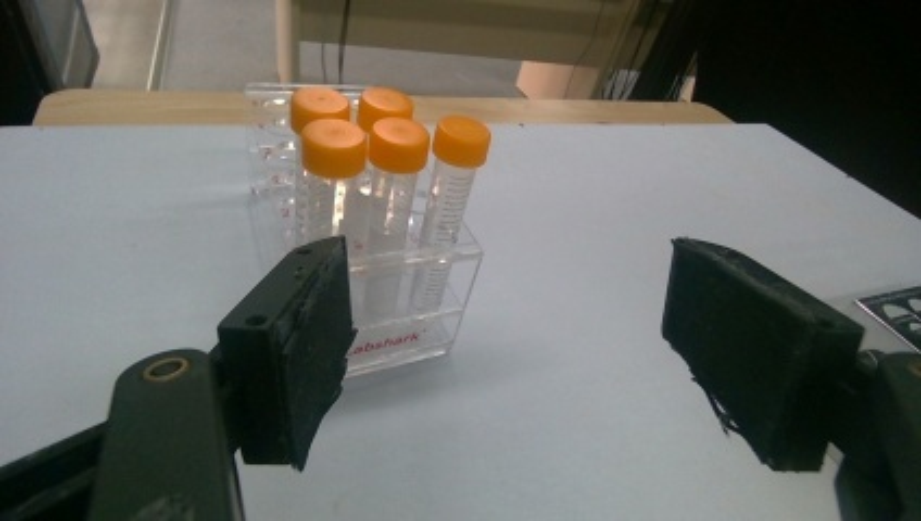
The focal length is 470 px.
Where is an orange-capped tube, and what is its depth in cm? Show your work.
Pixel: (385, 103)
Edges: (357, 114), (406, 96)
Span in pixels = sqrt((406 - 357)**2 + (114 - 96)**2) = 52 px
Real span ~ 2.0 cm
Depth = focal length * real span / span in pixels = 470 * 2.0 / 52 = 18.1 cm
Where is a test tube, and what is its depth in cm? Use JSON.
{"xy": [461, 135], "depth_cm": 17.0}
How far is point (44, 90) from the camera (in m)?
1.122
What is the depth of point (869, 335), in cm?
22.8
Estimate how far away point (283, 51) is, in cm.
163.5
